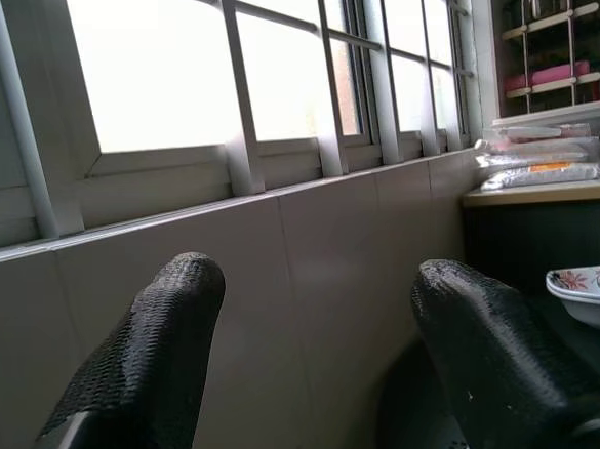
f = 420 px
camera proximity the point at column 367, row 94 vs the point at column 415, row 153:
the point at column 367, row 94
camera proximity the point at column 64, row 79 vs the point at column 216, row 2:
the point at column 64, row 79
camera proximity the point at column 50, row 13 vs the point at column 154, row 209:
the point at column 50, row 13
the point at column 505, row 201 camera range:
31.2 inches
the point at column 64, row 79–the point at column 415, row 153 distance:
29.5 inches
spatial distance the point at column 216, row 2 to the point at column 50, row 13:
7.1 inches
